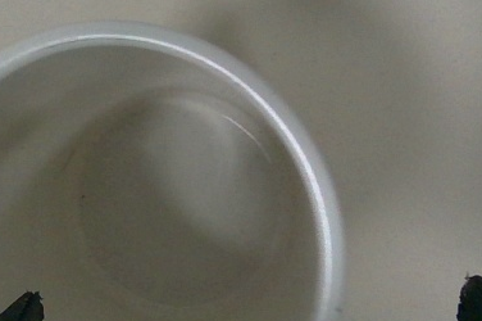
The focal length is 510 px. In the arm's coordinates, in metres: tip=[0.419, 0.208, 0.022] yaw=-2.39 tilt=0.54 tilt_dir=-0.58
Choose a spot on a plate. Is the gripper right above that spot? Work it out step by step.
Plate: pixel (418, 59)
Spot straight below the gripper: (240, 243)
Gap right in the picture ~ 0.059 m
Gap up in the picture ~ 0.066 m
Picture right, in the arm's axes = (cos(yaw), sin(yaw)) = (cos(-2.39), sin(-2.39)) = (-0.731, -0.683)
Picture up, in the arm's axes = (-sin(yaw), cos(yaw)) = (0.683, -0.731)
Move = gap right * picture right + gap up * picture up = 0.059 * (-0.731, -0.683) + 0.066 * (0.683, -0.731) = (0.002, -0.089) m
New position = tip + move = (0.419, 0.208) + (0.002, -0.089) = (0.421, 0.119) m
Length of the move = sqrt(0.002**2 + (-0.089)**2) = 0.089 m
Lined up (within 0.02 m)? 0.089 >= 0.02, so no
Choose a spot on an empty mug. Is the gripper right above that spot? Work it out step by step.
Empty mug: pixel (124, 253)
Spot straight below the gripper: (240, 243)
Gap right in the picture ~ -0.043 m
Gap up in the picture ~ -0.005 m
Picture right, in the arm's axes = (cos(yaw), sin(yaw)) = (cos(-2.39), sin(-2.39)) = (-0.731, -0.683)
Picture up, in the arm's axes = (-sin(yaw), cos(yaw)) = (0.683, -0.731)
Move = gap right * picture right + gap up * picture up = -0.043 * (-0.731, -0.683) + (-0.005) * (0.683, -0.731) = (0.028, 0.033) m
New position = tip + move = (0.419, 0.208) + (0.028, 0.033) = (0.447, 0.241) m
Length of the move = sqrt(0.028**2 + 0.033**2) = 0.043 m
Lined up (within 0.02 m)? 0.043 >= 0.02, so no
